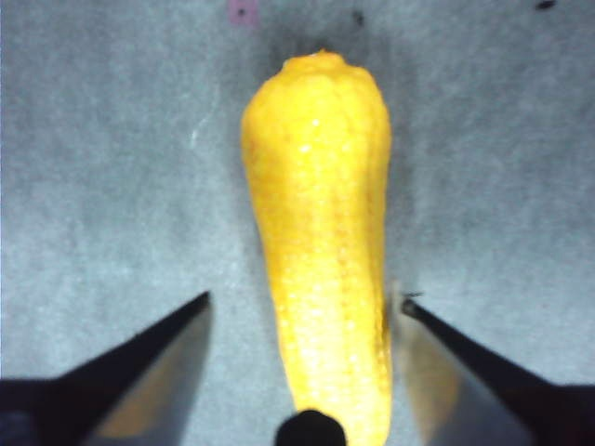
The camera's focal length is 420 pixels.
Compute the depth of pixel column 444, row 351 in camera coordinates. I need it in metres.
about 0.095 metres
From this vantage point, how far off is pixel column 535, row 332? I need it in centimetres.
about 15.4 centimetres
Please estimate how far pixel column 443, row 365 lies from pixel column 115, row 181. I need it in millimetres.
about 131 millimetres
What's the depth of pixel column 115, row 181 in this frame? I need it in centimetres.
about 16.1 centimetres
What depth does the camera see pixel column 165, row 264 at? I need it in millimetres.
about 168 millimetres
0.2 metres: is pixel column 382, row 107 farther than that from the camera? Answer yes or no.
no
